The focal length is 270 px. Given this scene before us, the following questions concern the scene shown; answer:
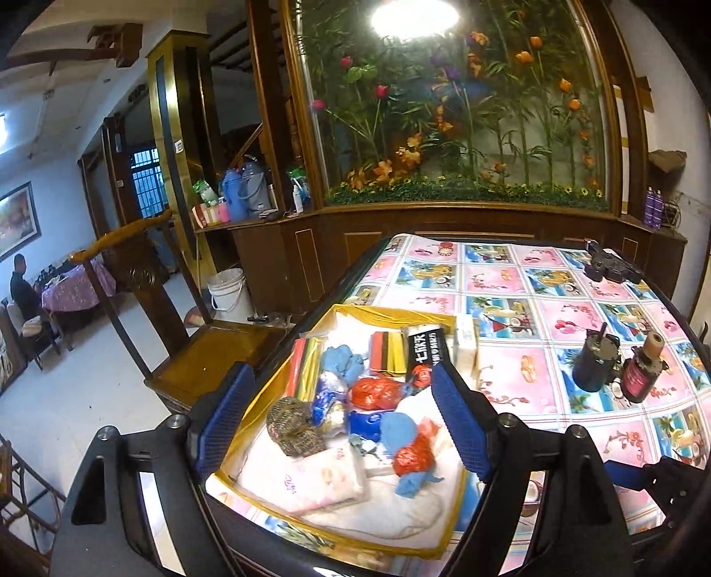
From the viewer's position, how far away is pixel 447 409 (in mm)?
89

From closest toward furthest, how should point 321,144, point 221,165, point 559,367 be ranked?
point 559,367, point 321,144, point 221,165

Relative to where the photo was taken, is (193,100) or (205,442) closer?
(205,442)

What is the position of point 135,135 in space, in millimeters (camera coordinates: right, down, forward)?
(-2909, -2208, 2551)

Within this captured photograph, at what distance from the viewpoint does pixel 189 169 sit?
5.575 ft

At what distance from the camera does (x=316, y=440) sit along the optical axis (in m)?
0.24

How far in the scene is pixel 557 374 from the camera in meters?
0.27

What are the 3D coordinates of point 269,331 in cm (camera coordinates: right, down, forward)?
(-26.0, 14.3, 96.1)

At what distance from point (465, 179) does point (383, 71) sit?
72.9cm

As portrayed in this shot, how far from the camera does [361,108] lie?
125.7 centimetres

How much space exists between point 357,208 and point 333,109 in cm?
60.7

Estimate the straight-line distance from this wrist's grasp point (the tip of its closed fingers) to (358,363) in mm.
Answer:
222

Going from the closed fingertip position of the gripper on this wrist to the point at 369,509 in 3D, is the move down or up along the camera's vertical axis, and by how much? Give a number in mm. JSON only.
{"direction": "down", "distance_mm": 145}

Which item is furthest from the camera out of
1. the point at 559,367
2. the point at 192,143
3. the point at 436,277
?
the point at 192,143

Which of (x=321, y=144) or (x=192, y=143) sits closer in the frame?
(x=321, y=144)

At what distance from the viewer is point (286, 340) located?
18.22 inches

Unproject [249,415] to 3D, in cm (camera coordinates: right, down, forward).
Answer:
(-10.2, 13.6, 26.8)

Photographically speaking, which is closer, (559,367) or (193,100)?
(559,367)

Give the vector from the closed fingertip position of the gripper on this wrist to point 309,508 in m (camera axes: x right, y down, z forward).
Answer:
(-0.028, 0.150, 0.049)

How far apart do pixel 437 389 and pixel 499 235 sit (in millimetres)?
1416

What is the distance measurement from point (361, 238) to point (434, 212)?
44.7cm

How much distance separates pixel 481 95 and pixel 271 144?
122.8 cm

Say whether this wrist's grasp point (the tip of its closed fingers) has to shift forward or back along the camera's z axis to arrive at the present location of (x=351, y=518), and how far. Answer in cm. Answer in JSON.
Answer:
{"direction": "forward", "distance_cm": 4.4}

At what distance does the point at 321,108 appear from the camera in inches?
51.78

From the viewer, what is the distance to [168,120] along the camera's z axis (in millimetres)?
1520

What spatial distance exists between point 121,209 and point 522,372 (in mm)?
3911

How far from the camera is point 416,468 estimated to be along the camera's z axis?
182 mm
